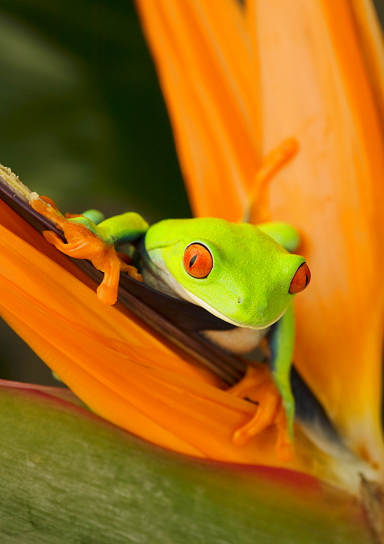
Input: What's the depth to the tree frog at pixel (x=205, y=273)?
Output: approx. 110 mm
